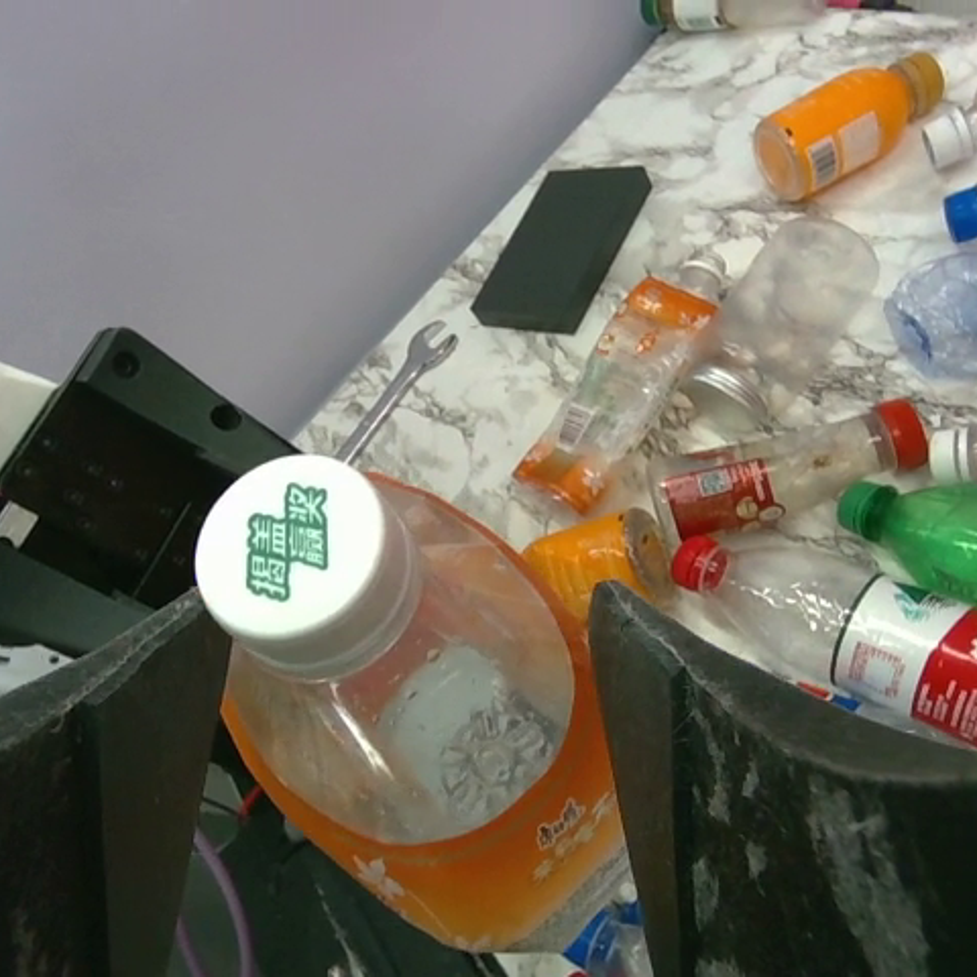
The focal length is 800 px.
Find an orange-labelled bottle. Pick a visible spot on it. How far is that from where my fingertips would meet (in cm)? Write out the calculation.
Where the fingertips would meet: pixel (408, 599), depth ≈ 14.9 cm
Orange-labelled bottle: pixel (851, 121), depth ≈ 53.4 cm
Ahead = object depth - fingertip depth = 53.4 - 14.9 = 38.5 cm
Right of the fingertips ≈ 28.5 cm
Down from the fingertips ≈ -27.2 cm
Straight-line distance = √(ahead² + right² + down²) = √(38.5² + 28.5² + (-27.2)²) = 55.1 cm
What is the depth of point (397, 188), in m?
0.76
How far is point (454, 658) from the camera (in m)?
0.13
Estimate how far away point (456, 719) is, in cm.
13.5
